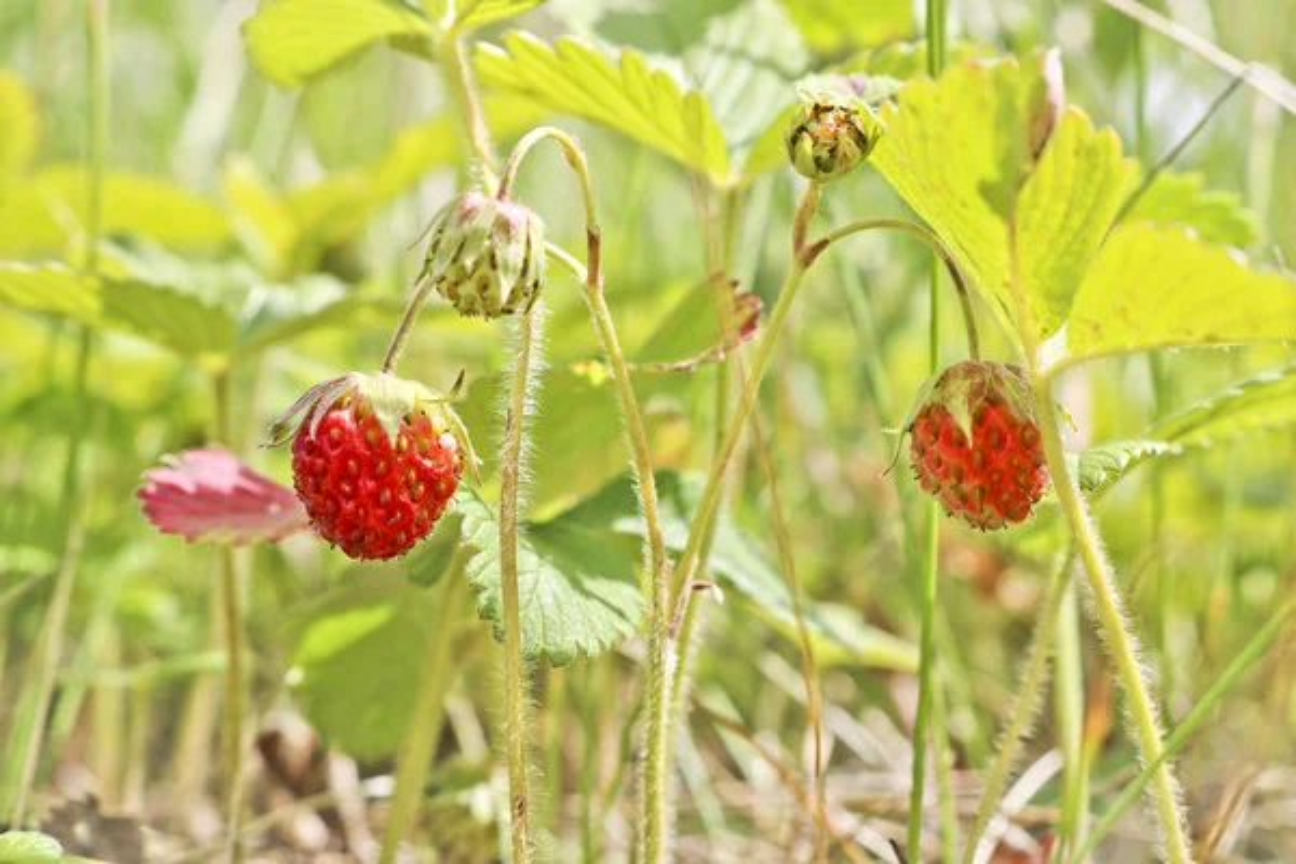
the ripe red strawberry at pixel (374, 461) physical width: 0.013 m
camera depth of the thin stem at pixel (1072, 720): 0.208 m
depth order the yellow-green leaf at pixel (610, 96) vs the green unripe strawberry at pixel (487, 255) - farther: the yellow-green leaf
direct distance the ripe red strawberry at pixel (374, 461)–the yellow-green leaf at pixel (610, 96): 0.046 m
